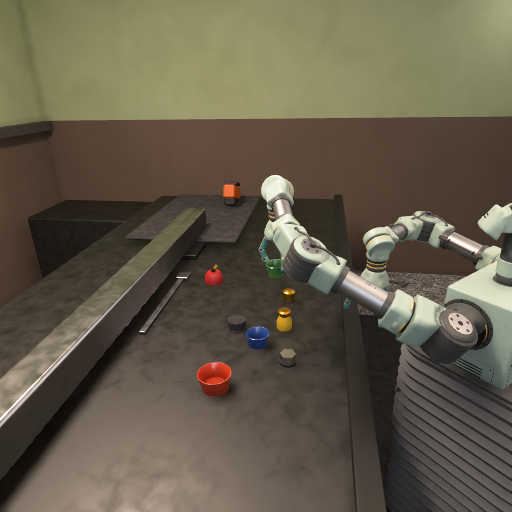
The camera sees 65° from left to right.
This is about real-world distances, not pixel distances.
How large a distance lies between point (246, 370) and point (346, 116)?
2598mm

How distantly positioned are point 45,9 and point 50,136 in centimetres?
102.0

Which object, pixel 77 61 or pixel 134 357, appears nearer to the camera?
pixel 134 357

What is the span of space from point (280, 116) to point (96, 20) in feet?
5.489

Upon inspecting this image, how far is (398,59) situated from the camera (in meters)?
3.045

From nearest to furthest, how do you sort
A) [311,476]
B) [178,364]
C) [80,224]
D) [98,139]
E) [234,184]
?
[311,476] < [178,364] < [234,184] < [80,224] < [98,139]

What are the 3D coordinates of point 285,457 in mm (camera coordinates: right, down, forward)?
(71, 482, 968)

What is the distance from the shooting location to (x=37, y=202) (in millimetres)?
3632

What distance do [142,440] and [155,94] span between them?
10.094ft

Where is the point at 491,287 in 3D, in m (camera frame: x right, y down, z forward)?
(0.563, 0.075, 0.967)

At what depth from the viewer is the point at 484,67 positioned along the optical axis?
297.8cm

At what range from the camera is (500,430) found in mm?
941

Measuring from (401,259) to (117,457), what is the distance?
3.178m

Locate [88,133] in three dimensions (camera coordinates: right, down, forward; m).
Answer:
(-1.514, -1.107, 3.655)

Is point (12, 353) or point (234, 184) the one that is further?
point (234, 184)

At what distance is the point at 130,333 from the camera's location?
57.71 inches

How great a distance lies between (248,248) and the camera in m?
2.195

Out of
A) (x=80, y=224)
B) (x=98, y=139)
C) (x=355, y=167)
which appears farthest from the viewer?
(x=98, y=139)

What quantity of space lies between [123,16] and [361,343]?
127.14 inches

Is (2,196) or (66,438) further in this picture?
(2,196)

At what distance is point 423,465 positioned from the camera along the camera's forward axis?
1.178 m

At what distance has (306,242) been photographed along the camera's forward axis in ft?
3.143

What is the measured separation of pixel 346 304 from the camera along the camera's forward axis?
1.339m
